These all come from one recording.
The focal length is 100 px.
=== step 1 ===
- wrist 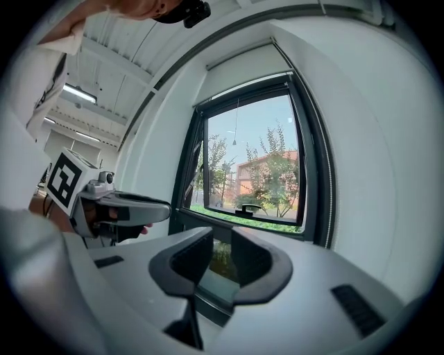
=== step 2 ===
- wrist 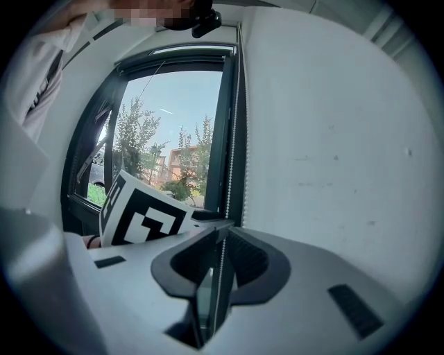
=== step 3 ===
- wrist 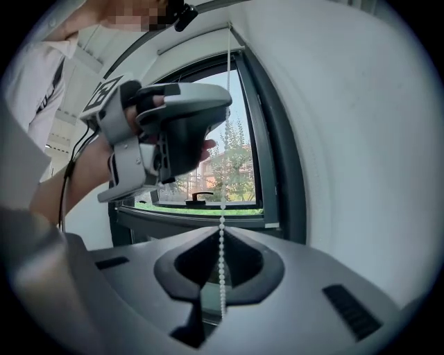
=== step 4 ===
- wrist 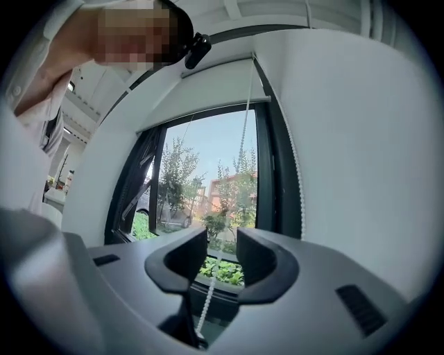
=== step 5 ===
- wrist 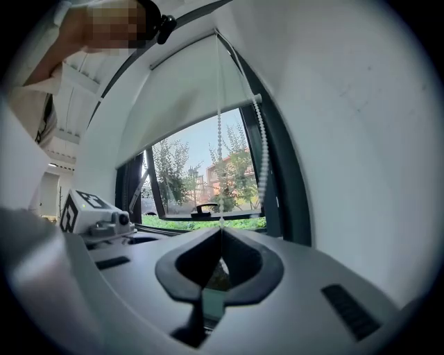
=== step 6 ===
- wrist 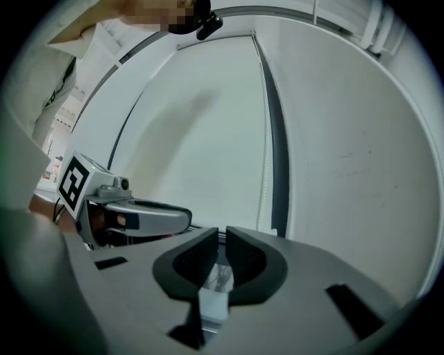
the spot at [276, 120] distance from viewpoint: 25.8 cm
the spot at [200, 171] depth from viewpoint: 26.0 cm
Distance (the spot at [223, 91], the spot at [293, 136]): 29.5 cm
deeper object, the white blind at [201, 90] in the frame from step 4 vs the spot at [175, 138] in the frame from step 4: the spot at [175, 138] in the frame from step 4
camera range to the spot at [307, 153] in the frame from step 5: 13.6 cm
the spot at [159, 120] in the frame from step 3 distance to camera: 10.7 cm
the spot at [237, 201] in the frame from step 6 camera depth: 22.6 cm
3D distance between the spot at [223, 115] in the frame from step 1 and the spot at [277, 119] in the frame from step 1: 40.9 cm
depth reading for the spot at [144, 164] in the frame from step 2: 45.5 cm
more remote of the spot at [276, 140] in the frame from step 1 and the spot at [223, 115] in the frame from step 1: the spot at [223, 115] in the frame from step 1
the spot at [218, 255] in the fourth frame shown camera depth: 41.5 cm
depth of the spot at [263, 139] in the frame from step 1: 58.9 cm
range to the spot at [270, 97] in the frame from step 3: 22.9 cm
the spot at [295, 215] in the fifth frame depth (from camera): 16.0 cm
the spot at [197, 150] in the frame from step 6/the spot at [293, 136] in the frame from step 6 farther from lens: the spot at [197, 150] in the frame from step 6
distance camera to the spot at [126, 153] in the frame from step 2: 44.7 cm
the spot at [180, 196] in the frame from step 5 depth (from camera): 58.0 cm
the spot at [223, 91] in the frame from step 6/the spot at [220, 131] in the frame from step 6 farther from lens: the spot at [223, 91] in the frame from step 6
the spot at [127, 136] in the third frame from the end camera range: 47.4 cm
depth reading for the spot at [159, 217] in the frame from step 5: 62.3 cm
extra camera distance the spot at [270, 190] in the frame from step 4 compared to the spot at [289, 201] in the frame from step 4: 5.5 cm
